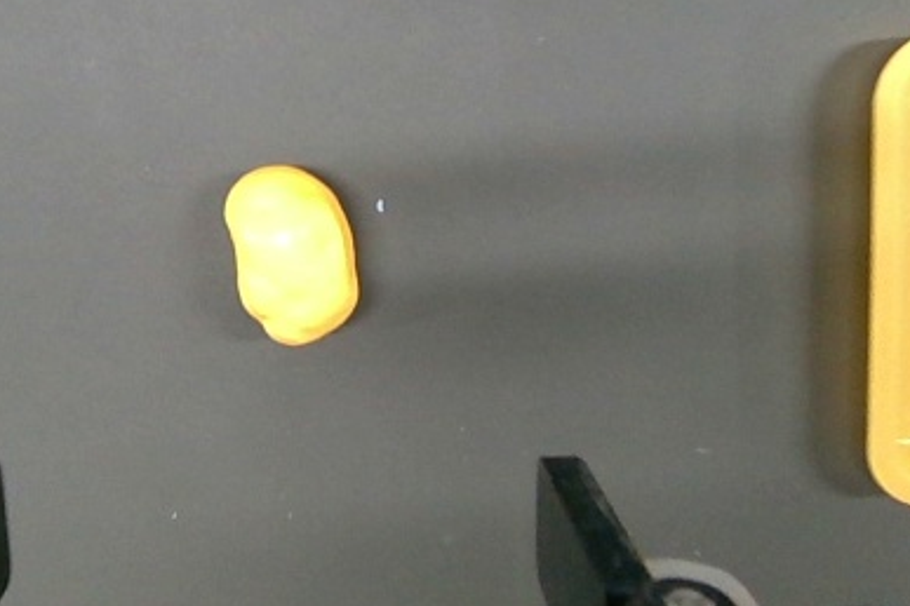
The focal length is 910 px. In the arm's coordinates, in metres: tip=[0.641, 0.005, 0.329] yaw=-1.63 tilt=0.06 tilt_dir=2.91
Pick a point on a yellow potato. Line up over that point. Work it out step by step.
Yellow potato: pixel (285, 217)
Spot straight below the gripper: (317, 214)
Error right in the image ~ -0.016 m
Error up in the image ~ -0.001 m
Image right, in the arm's axes = (cos(yaw), sin(yaw)) = (cos(-1.63), sin(-1.63)) = (-0.059, -0.998)
Image up, in the arm's axes = (-sin(yaw), cos(yaw)) = (0.998, -0.059)
Move = error right * image right + error up * image up = -0.016 * (-0.059, -0.998) + (-0.001) * (0.998, -0.059) = (0.000, 0.016) m
New position = tip + move = (0.641, 0.005) + (0.000, 0.016) = (0.641, 0.021) m
Distance to move = sqrt(0.000**2 + 0.016**2) = 0.016 m
Lined up already (within 0.02 m)? 0.016 < 0.02, so yes
